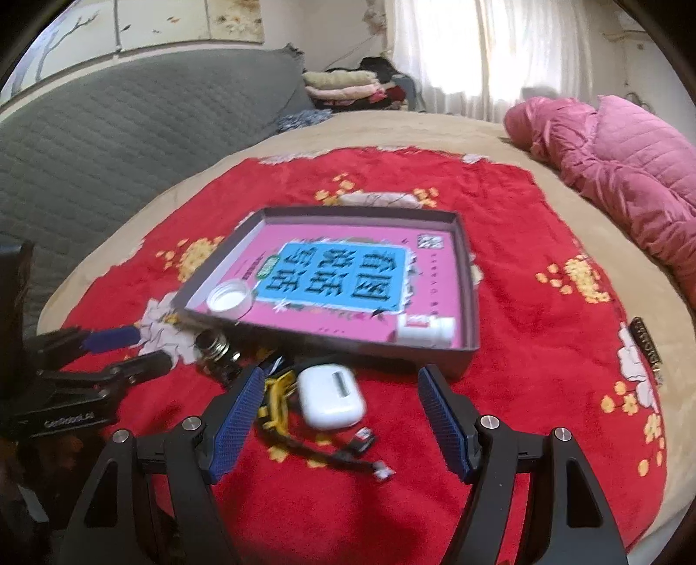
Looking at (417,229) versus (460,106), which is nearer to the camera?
(417,229)

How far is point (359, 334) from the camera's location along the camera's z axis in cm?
23.7

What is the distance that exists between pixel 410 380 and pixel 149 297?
0.344m

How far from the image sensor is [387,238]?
13.60 inches

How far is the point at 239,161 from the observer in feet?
2.601

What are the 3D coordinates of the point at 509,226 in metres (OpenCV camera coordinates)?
(0.260, -0.113, 0.352)

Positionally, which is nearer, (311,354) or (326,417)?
(326,417)

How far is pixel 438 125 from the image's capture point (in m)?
1.006

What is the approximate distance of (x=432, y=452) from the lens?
159 mm

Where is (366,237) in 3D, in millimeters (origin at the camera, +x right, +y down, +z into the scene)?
(32, -80, 351)

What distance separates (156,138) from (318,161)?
0.596 metres

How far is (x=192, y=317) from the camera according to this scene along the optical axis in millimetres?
249

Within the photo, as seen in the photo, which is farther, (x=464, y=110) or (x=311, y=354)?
(x=464, y=110)

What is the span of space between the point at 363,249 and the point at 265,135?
120.1cm

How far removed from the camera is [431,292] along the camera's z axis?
265 mm

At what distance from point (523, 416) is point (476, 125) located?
144.4 cm

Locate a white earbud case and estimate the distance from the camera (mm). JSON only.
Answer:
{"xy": [331, 396], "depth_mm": 183}

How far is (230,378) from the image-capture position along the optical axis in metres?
0.222
